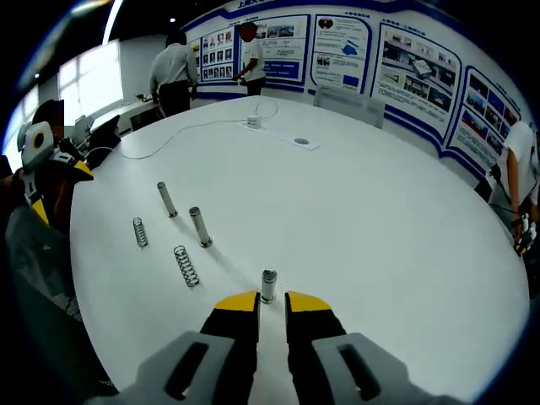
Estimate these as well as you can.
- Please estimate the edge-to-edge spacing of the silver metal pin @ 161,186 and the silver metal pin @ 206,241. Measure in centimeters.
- Approx. 7.0 centimeters.
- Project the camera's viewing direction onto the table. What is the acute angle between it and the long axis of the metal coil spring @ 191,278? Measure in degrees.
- Approx. 37 deg.
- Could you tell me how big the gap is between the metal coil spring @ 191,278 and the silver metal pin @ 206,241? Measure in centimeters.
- Approx. 1.9 centimeters.
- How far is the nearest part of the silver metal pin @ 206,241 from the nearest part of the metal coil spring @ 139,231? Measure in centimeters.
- Approx. 8.0 centimeters.
